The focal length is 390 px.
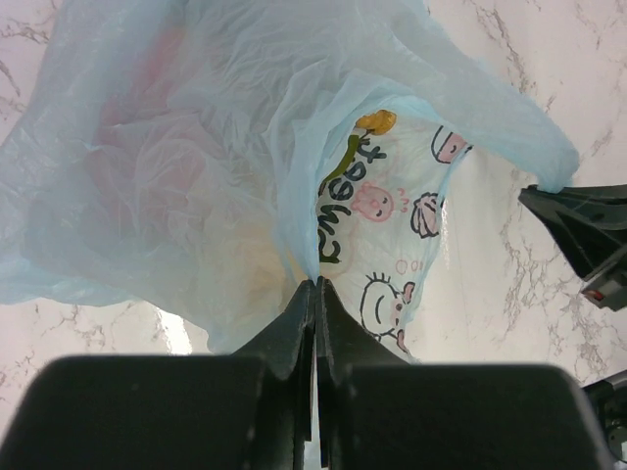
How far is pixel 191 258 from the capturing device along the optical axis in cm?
29.0

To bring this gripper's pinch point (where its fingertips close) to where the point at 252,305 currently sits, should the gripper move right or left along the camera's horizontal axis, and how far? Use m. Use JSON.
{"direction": "left", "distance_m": 0.049}

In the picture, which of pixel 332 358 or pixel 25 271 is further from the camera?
pixel 25 271

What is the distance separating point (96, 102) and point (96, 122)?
0.014m

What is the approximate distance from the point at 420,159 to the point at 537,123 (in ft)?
0.351

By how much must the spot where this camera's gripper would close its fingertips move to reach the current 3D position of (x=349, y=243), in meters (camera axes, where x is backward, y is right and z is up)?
(-0.190, 0.028, 0.013)

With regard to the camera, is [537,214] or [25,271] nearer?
[25,271]

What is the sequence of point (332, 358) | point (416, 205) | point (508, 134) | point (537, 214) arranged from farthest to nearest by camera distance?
point (416, 205), point (537, 214), point (508, 134), point (332, 358)

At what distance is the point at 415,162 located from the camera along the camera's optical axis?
349 mm

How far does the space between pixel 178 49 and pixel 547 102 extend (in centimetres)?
36.9

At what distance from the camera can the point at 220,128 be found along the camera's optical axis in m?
0.281

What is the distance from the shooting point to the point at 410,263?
33.9 cm

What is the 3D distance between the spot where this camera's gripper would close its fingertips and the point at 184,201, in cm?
17.3

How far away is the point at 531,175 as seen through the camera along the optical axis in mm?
413

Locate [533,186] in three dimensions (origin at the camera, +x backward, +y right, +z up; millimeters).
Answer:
(-305, 171, 40)

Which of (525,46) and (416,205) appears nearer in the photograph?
(416,205)

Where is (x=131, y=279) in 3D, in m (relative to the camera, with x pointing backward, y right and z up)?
(-0.285, -0.140, -0.032)

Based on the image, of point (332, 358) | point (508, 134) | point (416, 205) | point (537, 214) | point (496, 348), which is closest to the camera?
point (332, 358)

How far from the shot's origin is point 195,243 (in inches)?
11.39

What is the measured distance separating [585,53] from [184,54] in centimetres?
41.3

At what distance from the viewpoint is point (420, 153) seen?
348 millimetres

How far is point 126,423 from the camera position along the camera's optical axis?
0.099 ft

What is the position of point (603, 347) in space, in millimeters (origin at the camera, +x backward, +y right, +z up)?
(-478, 358, -139)

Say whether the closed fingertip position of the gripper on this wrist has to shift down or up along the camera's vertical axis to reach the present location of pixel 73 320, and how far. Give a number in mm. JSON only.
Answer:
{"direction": "down", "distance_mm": 49}

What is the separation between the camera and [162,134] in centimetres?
28.1

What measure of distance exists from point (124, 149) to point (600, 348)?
57.0 cm

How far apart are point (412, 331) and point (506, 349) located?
125 mm
